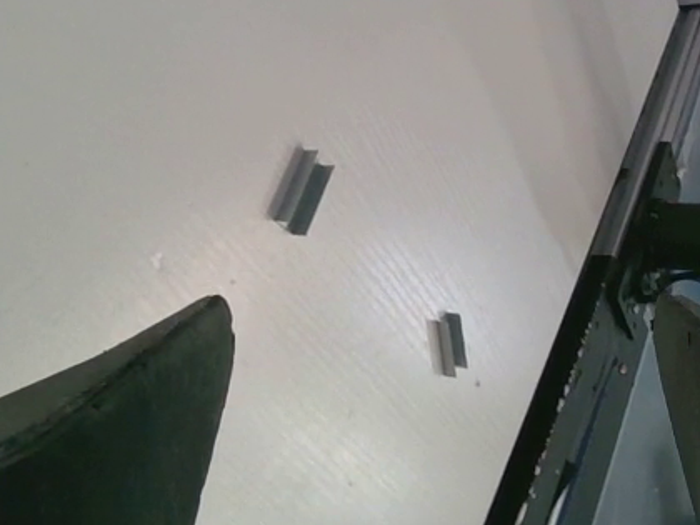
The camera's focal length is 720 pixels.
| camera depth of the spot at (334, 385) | 339 mm |
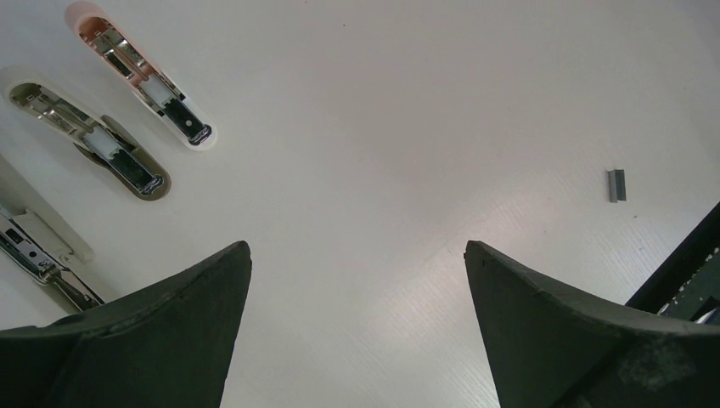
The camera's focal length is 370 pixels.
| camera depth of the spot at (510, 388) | 106 mm |
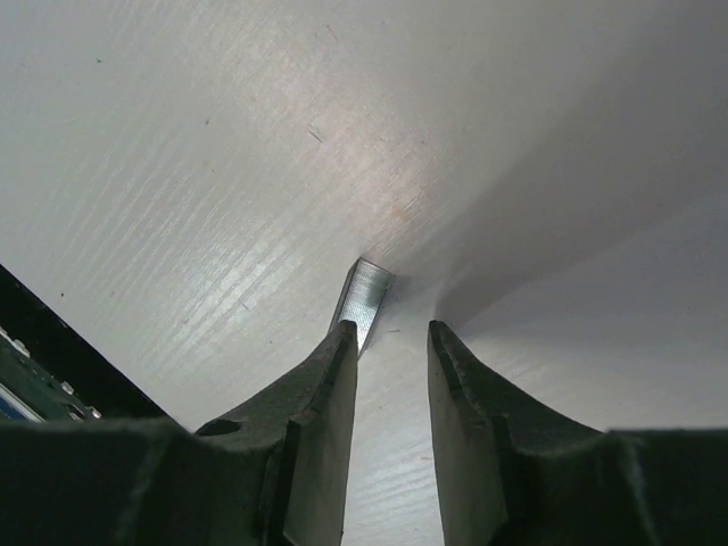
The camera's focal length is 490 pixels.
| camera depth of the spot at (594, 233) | 116 mm |
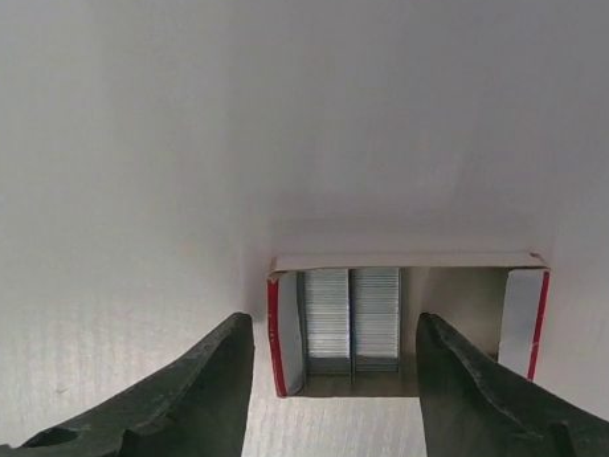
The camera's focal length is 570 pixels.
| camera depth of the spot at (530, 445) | 64 mm |
